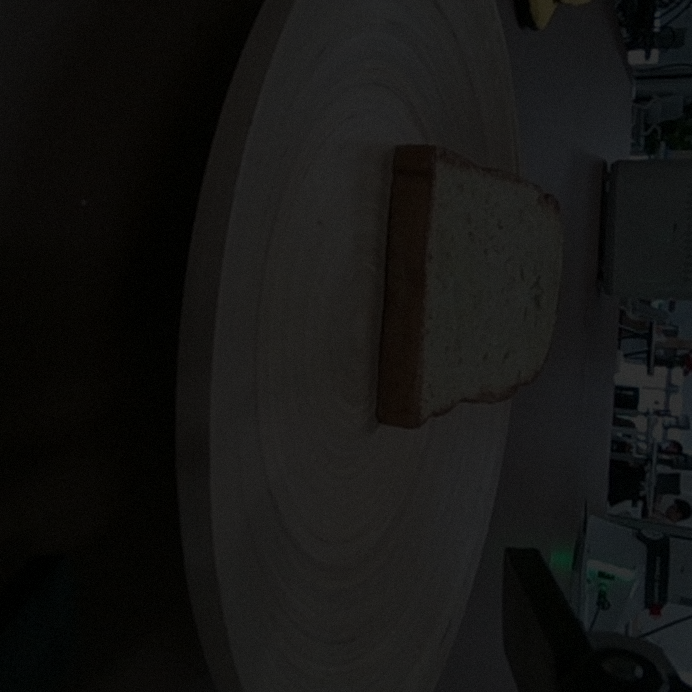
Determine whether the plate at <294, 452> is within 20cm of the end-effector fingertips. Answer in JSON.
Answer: {"answer": true}
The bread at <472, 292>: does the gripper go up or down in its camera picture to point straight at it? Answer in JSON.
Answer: {"answer": "up"}
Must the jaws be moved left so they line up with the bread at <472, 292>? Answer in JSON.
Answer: {"answer": false}
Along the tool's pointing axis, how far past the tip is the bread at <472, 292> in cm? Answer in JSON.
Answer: {"answer_cm": 17.0}
